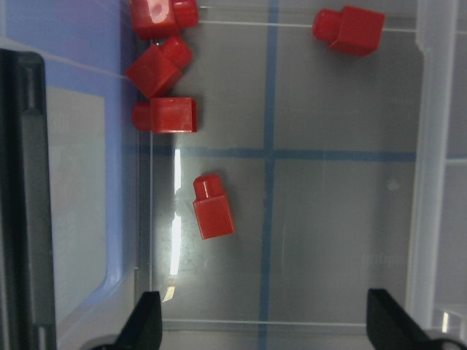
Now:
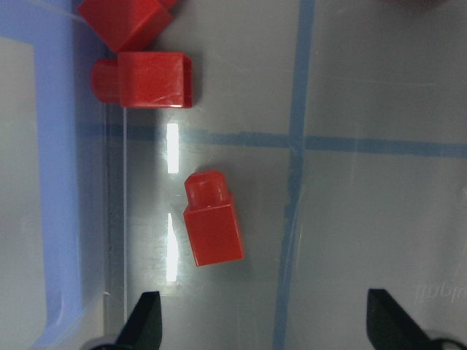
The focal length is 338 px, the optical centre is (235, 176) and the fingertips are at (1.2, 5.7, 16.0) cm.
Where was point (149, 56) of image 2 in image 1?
[169, 100]
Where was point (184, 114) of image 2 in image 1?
[192, 136]
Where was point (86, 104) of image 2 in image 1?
[128, 132]
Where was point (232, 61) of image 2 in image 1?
[222, 100]
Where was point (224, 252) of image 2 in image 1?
[221, 228]
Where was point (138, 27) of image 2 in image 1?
[162, 82]
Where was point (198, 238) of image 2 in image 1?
[202, 219]
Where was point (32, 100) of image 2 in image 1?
[102, 131]
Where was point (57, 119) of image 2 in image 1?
[113, 142]
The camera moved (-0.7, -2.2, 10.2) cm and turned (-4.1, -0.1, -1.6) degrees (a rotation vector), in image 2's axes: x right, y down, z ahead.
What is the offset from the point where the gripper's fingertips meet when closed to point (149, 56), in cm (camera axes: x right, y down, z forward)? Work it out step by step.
In image 1: (169, 100)
Lens distortion: small
With the camera's turn undone = (169, 100) rotated by (4.1, 0.1, 1.6) degrees = (171, 72)
Parallax in x = 171 - 149 = 22 px
Pixels from centre = 171 - 235 = -64 px
Depth = (focal length * move right - pixels from centre * move ahead) / parallax = (338 * (-0.7) - (-64) * 10.2) / 22 = (-236.6 - (-652.8)) / 22 = 416.2 / 22 = 18.9 cm
Right of the camera = (x - centre x) * depth / focal length = (149 - 235) * 18.9 / 338 = -4.8 cm
Down from the camera = (y - centre y) * depth / focal length = (56 - 176) * 18.9 / 338 = -6.7 cm
From the fingertips = (right, down, depth) - fingertips = (-4.8, -6.7, 18.9) - (1.2, 5.7, 16.0) = (-6.0, -12.4, 2.9) cm
If I closed now, would that point be between the fingertips? no
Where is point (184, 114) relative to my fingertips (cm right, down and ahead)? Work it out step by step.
In image 1: (192, 136)
Lens distortion: small, but the parallax is too slight for a reliable depth
Depth by eye ~ 22.7 cm
Right of the camera = (x - centre x) * depth / focal length = (184 - 235) * 22.7 / 338 = -3.4 cm
Down from the camera = (y - centre y) * depth / focal length = (114 - 176) * 22.7 / 338 = -4.2 cm
From the fingertips = (right, down, depth) - fingertips = (-3.4, -4.2, 22.7) - (1.2, 5.7, 16.0) = (-4.6, -9.9, 6.7) cm
If I closed now, would that point be between the fingertips? no
